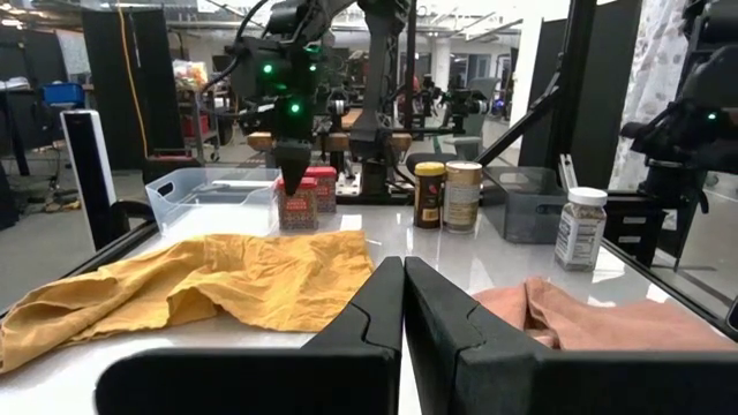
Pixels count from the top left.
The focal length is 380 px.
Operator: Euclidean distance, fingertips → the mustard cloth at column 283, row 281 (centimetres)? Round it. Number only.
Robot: 37
